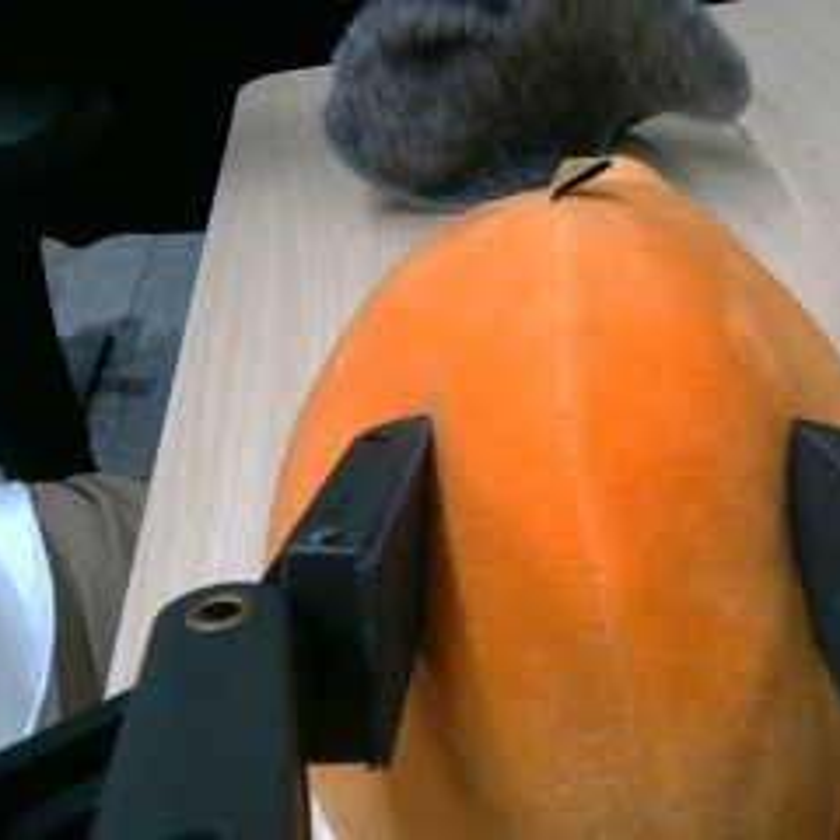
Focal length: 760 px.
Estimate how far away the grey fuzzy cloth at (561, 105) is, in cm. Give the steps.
True size ~ 18.0 cm
Edge pixels: (327, 105), (743, 105)
Size in the image = 743 - 327 = 416 px
Distance = focal length * true size / size in the image = 760 * 18.0 / 416 = 32.9 cm
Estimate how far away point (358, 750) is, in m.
0.069
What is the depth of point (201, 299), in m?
0.317
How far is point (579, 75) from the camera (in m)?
0.309
